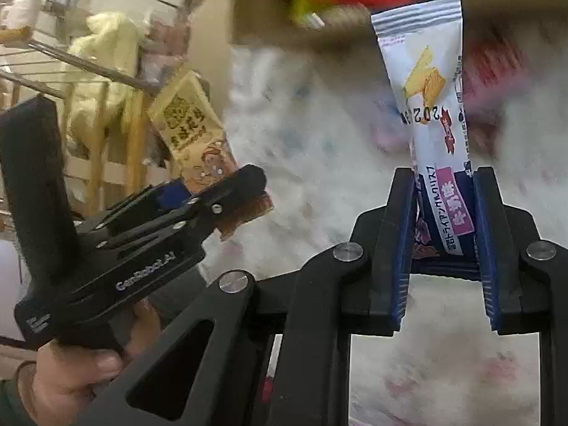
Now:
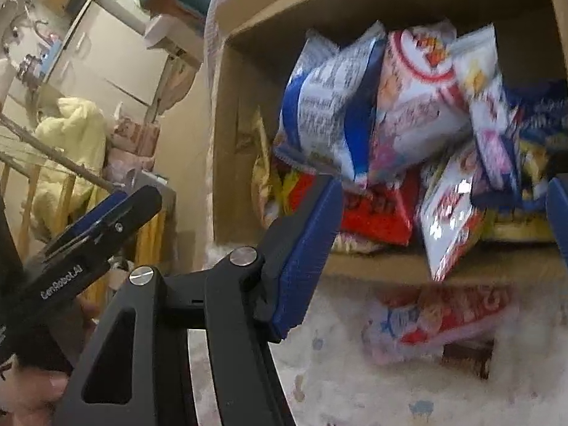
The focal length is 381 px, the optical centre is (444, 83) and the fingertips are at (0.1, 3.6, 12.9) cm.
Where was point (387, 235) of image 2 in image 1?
[396, 1]
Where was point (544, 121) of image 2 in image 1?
out of view
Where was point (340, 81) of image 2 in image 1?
out of view
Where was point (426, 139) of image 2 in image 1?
out of view
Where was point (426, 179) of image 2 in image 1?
out of view
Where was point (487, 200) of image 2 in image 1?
out of view
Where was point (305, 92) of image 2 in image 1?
out of view
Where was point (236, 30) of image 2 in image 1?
out of view
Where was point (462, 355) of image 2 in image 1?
[469, 128]
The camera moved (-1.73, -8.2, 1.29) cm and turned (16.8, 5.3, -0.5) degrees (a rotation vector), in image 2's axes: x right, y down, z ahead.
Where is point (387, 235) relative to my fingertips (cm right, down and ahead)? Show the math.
Same point in image 1: (396, 1)
Lens distortion: too large to triangulate
Depth by eye ≈ 23.4 cm
Right of the camera ≈ -3.8 cm
Down from the camera ≈ 9.9 cm
From the fingertips = (right, down, depth) - fingertips = (-3.8, 9.9, 23.4) - (0.1, 3.6, 12.9) = (-3.9, 6.3, 10.5) cm
If I closed now, would that point be between the fingertips? no
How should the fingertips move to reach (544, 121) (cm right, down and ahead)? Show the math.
Same point in image 1: out of view, so can't triangulate
Depth by eye ≈ 23.9 cm
Right of the camera = (x - centre x) * depth / focal length = (544 - 444) * 23.9 / 381 = 6.3 cm
Down from the camera = (y - centre y) * depth / focal length = (121 - 83) * 23.9 / 381 = 2.4 cm
From the fingertips = (right, down, depth) - fingertips = (6.3, 2.4, 23.9) - (0.1, 3.6, 12.9) = (6.2, -1.2, 11.0) cm
If I closed now, would that point be between the fingertips? no
